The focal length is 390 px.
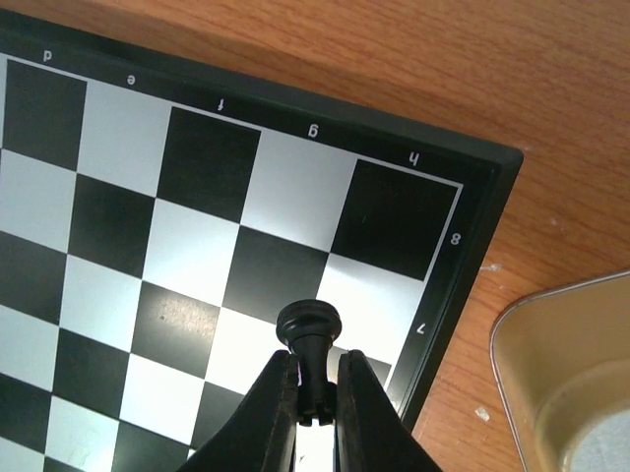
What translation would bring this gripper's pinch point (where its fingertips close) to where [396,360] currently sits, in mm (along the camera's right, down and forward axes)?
(26, 11, 36)

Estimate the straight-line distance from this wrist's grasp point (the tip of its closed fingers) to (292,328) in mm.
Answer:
11

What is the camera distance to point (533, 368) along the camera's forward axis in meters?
0.11

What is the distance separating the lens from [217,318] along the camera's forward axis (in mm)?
139

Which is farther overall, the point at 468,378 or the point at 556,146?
the point at 468,378

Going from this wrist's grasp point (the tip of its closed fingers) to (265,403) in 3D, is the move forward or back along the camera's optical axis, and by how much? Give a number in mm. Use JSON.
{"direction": "back", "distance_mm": 33}

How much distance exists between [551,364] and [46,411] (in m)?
0.19

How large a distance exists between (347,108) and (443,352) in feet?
0.28

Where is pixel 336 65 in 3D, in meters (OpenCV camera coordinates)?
(0.007, -0.057, 0.130)

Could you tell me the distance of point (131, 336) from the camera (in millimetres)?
148

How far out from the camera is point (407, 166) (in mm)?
117

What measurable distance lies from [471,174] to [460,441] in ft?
0.35

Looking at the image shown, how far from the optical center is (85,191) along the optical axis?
0.14m

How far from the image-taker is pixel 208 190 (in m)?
0.13

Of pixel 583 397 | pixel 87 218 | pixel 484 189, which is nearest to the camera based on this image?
pixel 583 397

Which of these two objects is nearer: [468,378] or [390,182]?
[390,182]

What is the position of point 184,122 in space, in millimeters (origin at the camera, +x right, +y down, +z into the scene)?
(-43, -37, 126)

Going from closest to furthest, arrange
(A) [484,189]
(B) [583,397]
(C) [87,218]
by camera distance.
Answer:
(B) [583,397] → (A) [484,189] → (C) [87,218]

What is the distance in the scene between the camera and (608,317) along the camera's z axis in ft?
0.35

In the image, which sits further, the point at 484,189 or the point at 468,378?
the point at 468,378

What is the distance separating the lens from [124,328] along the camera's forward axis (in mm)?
147

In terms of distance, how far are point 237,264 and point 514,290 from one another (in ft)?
0.32

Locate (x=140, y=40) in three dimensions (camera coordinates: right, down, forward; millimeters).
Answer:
(-64, -71, 140)

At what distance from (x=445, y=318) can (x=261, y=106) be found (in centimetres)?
9.0

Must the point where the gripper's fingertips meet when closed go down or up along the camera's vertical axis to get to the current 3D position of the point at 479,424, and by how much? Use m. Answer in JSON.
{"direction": "down", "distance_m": 0.041}

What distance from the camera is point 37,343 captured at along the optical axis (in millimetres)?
157

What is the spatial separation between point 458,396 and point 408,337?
0.04 meters
